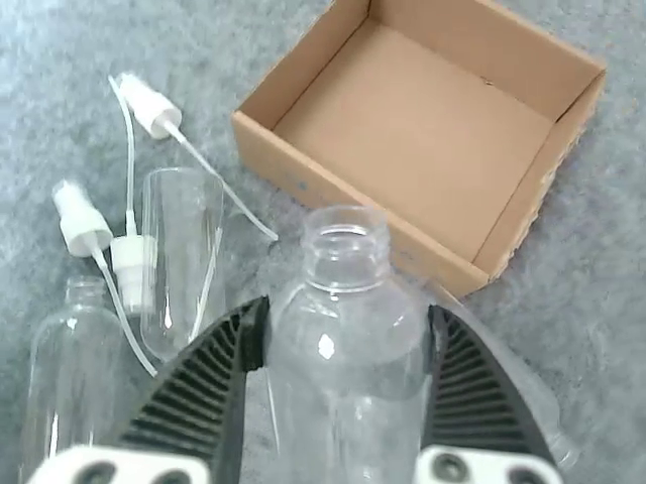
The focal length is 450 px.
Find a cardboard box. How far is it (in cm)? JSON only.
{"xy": [435, 130], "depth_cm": 31.5}
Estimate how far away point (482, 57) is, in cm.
30.7
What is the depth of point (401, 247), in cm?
24.1
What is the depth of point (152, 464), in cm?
7.4
